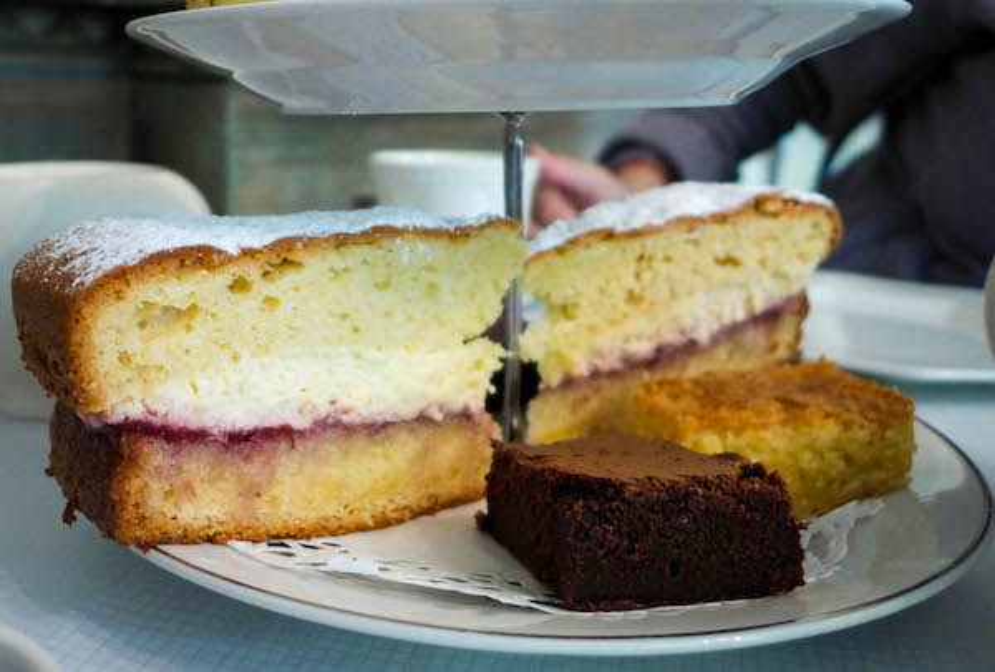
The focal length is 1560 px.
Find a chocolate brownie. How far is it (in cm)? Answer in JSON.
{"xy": [644, 523], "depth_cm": 38.1}
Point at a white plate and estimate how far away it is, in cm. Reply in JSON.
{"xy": [834, 603], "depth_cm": 36.2}
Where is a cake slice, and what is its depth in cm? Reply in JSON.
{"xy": [267, 369], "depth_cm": 42.7}
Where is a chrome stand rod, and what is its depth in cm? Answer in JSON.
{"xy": [511, 296], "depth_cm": 48.6}
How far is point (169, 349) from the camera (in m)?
0.411
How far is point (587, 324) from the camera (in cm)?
51.8
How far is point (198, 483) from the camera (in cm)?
41.9
